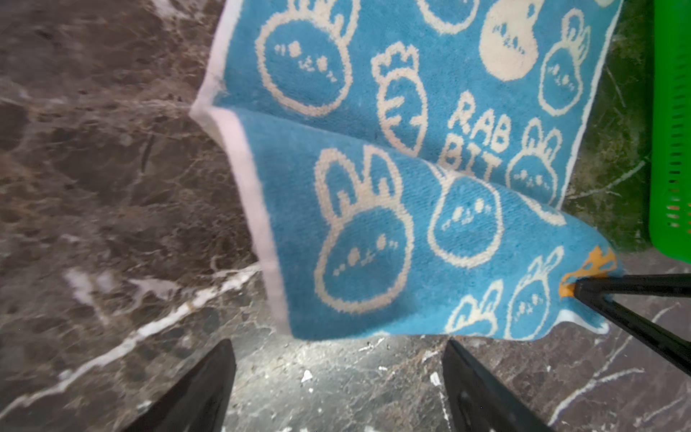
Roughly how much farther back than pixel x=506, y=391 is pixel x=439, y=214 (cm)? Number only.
5.4

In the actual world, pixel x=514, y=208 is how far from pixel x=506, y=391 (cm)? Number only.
10.3

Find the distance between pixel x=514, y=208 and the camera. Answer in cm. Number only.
13.9

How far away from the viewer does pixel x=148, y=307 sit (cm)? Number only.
11.7

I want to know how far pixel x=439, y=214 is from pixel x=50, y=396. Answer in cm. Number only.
19.7

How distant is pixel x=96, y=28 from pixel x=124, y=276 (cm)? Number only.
10.2

